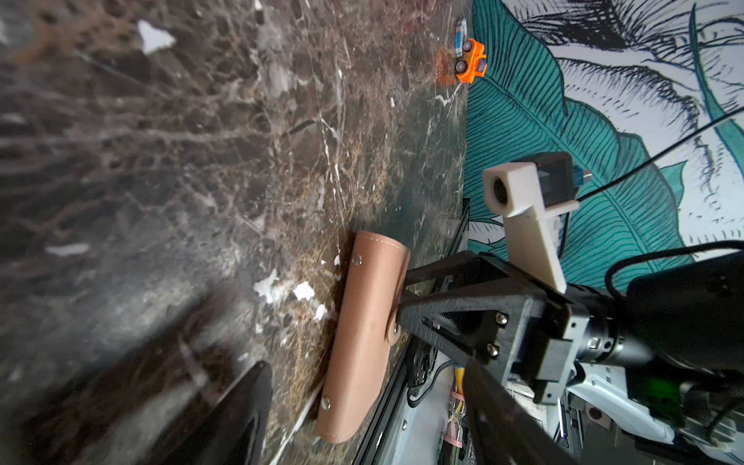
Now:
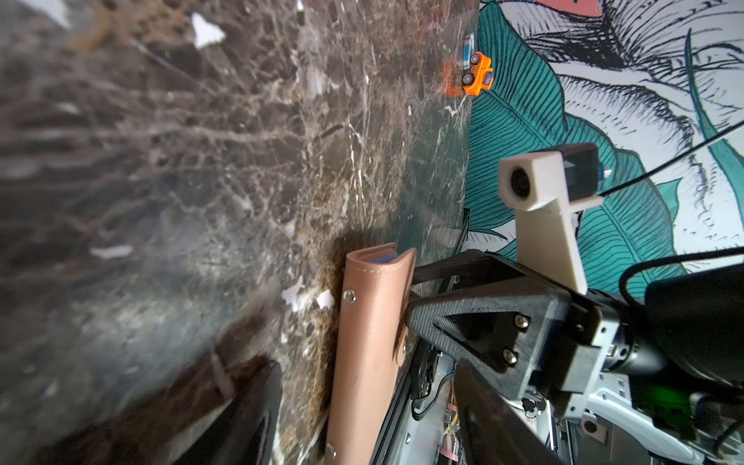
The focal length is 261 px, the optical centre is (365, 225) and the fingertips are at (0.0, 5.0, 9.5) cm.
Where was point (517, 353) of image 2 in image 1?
[497, 347]
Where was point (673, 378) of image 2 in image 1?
[665, 369]
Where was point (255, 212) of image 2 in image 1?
[219, 209]
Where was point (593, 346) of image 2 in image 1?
[565, 340]
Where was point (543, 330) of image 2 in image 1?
[521, 326]
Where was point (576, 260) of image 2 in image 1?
[554, 261]
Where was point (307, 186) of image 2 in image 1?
[276, 182]
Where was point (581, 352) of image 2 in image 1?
[553, 344]
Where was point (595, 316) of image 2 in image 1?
[566, 312]
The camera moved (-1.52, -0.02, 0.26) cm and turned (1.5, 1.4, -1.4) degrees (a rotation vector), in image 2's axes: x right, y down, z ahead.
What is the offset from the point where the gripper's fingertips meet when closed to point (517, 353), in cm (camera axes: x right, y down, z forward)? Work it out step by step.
In image 1: (497, 347)
Lens distortion: small
With the camera's turn undone = (497, 347) rotated by (-1.5, -1.4, 1.4) degrees = (488, 357)
Shift in x = 488 − 517 = -29 px
Pixels from centre = 488 − 365 = 123 px
Depth = (focal length × move right − pixels from centre × move ahead) ÷ shift = (261 × (-1.52) − 123 × 0.26) ÷ (-29) = (-396.72 − 31.98) ÷ (-29) = -428.7 ÷ (-29) = 14.8 cm
Right of the camera ≈ 8.6 cm
Down from the camera ≈ 6.8 cm
From the fingertips = (right, down, depth) − fingertips = (8.6, 6.8, 14.8) − (0.0, 5.0, 9.5) = (8.6, 1.8, 5.3) cm
Is that point where the fingertips would close? no
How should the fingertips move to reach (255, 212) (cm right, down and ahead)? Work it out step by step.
In image 1: (219, 209)
Lens distortion: small
With the camera's turn undone = (219, 209) rotated by (-1.5, -1.4, 1.4) degrees = (211, 212)
Shift in x = 211 − 255 = -44 px
Pixels from centre = 211 − 365 = -154 px
Depth = (focal length × move right − pixels from centre × move ahead) ÷ shift = (261 × (-1.52) − (-154) × 0.26) ÷ (-44) = (-396.72 − (-40.04)) ÷ (-44) = -356.68 ÷ (-44) = 8.1 cm
Right of the camera = (x − centre x) × depth ÷ focal length = (255 − 365) × 8.1 ÷ 261 = -3.4 cm
Down from the camera = (y − centre y) × depth ÷ focal length = (212 − 225) × 8.1 ÷ 261 = -0.4 cm
From the fingertips = (right, down, depth) − fingertips = (-3.4, -0.4, 8.1) − (0.0, 5.0, 9.5) = (-3.4, -5.4, -1.4) cm
Is that point where the fingertips would close? no
